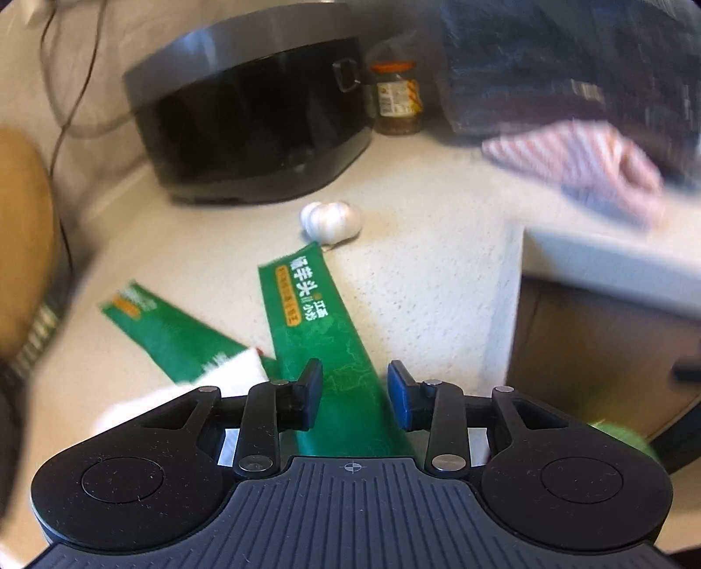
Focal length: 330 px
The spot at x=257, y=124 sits 0.293 meters from the camera.
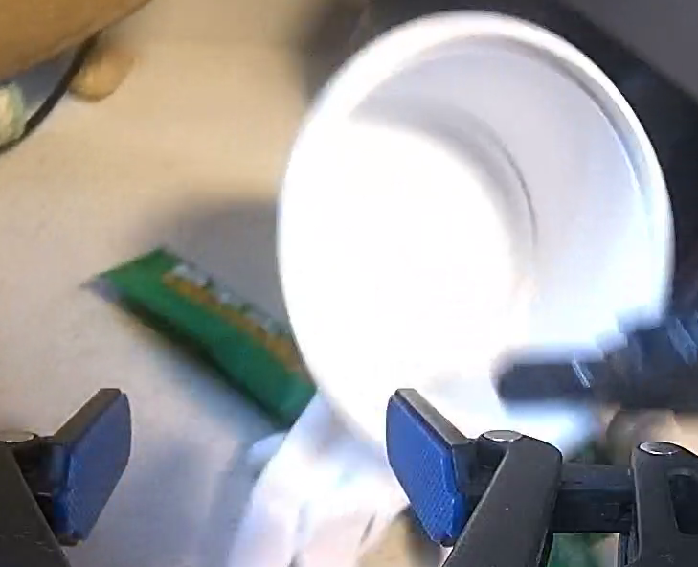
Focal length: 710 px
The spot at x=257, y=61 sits 0.529 meters from the camera.
